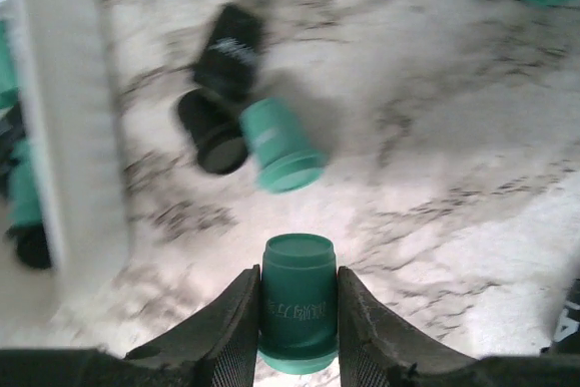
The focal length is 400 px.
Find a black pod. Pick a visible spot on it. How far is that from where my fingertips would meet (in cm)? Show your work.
Where the fingertips would meet: pixel (289, 279), depth ≈ 14.9 cm
Black pod: pixel (225, 68), depth ≈ 19.4 cm
Forward = object depth − fingertip depth = 19.4 − 14.9 = 4.5 cm
Right of the fingertips ≈ -3.3 cm
Down from the fingertips ≈ -9.9 cm
Total distance = √(forward² + right² + down²) = √(4.5² + (-3.3)² + (-9.9)²) = 11.4 cm
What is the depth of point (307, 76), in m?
0.208
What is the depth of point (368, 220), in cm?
21.1
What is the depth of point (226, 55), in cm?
19.3
